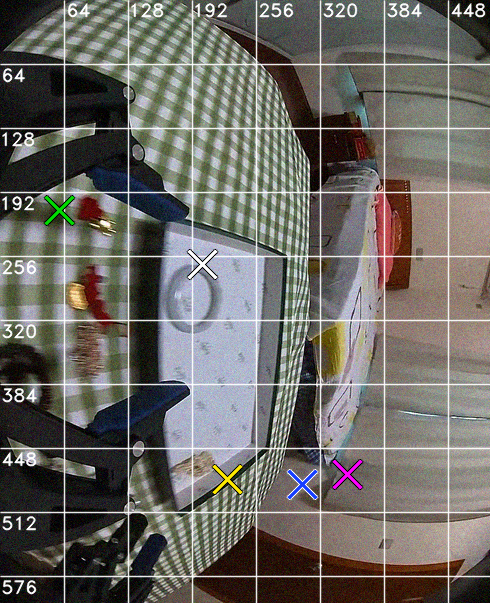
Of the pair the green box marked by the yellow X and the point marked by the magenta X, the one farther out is the point marked by the magenta X.
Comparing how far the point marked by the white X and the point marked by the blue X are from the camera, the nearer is the point marked by the white X.
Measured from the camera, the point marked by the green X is 0.12 metres away.
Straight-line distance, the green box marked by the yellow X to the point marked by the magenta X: 1.54 metres.
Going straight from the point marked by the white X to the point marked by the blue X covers 1.80 metres.
